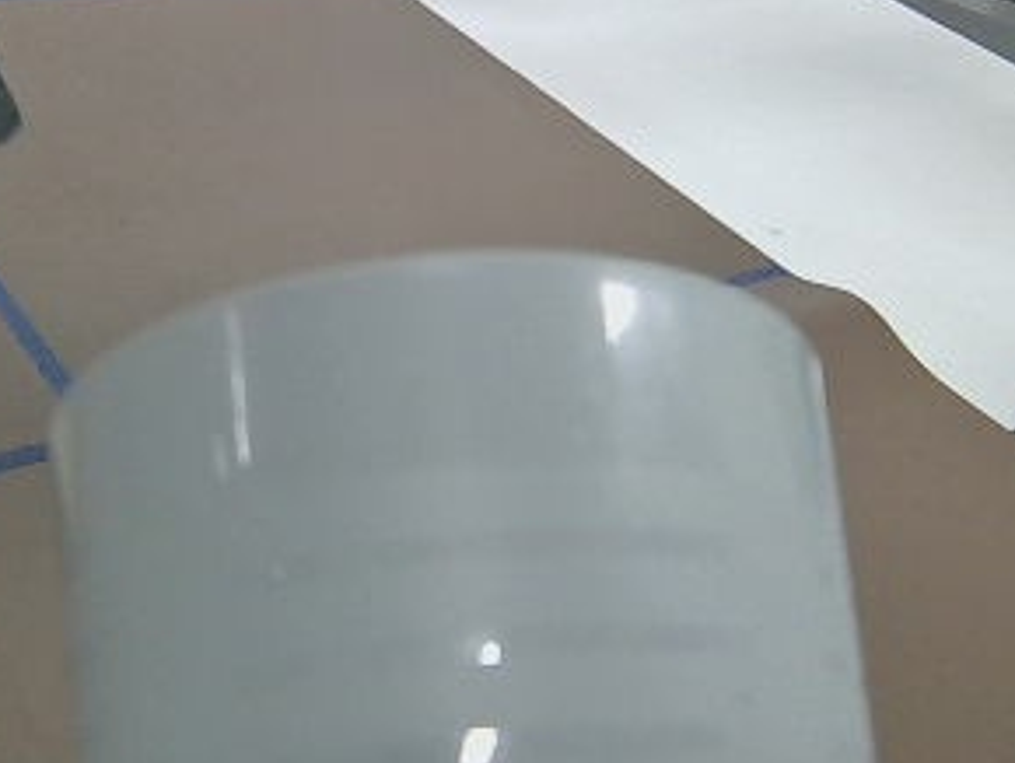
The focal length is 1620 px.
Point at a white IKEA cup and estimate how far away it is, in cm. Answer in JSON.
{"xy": [470, 680], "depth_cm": 10.8}
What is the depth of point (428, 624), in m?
0.109
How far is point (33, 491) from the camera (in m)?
0.605
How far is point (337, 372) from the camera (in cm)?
11.5
